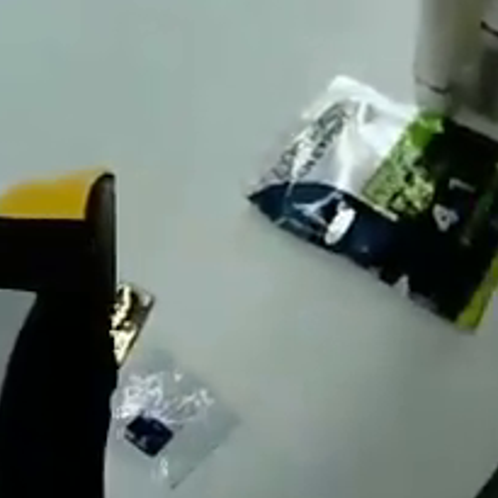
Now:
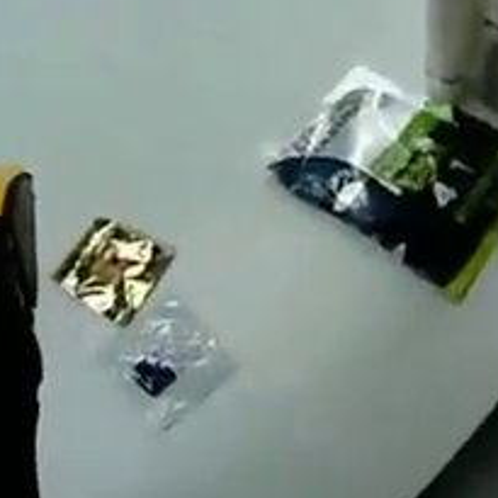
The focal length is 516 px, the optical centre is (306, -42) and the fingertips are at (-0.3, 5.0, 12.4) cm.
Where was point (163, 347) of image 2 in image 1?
[155, 403]
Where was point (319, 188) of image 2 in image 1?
[307, 218]
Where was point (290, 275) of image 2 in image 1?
[283, 318]
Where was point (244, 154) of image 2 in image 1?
[223, 183]
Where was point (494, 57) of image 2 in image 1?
[491, 64]
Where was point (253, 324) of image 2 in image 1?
[249, 373]
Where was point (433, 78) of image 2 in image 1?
[423, 87]
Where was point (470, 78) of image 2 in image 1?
[463, 87]
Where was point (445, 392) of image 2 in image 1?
[462, 429]
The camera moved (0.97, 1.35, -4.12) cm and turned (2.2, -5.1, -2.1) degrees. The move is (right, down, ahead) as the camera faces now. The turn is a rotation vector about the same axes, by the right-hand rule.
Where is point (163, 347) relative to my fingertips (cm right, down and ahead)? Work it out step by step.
Match in image 1: (155, 403)
Lens distortion: too large to triangulate
Depth ≈ 22.1 cm
Right of the camera ≈ -8.1 cm
Down from the camera ≈ 21.9 cm
Offset = (right, down, depth) - fingertips = (-8.1, 21.9, 22.1) - (-0.3, 5.0, 12.4) = (-7.8, 16.9, 9.7) cm
Is that point where the fingertips would close? no
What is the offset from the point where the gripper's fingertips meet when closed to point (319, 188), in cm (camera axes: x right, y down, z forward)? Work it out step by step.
Match in image 1: (307, 218)
Lens distortion: too large to triangulate
Depth ≈ 29.8 cm
Right of the camera ≈ 0.8 cm
Down from the camera ≈ 14.3 cm
Offset = (right, down, depth) - fingertips = (0.8, 14.3, 29.8) - (-0.3, 5.0, 12.4) = (1.1, 9.3, 17.4) cm
Is that point where the fingertips would close? no
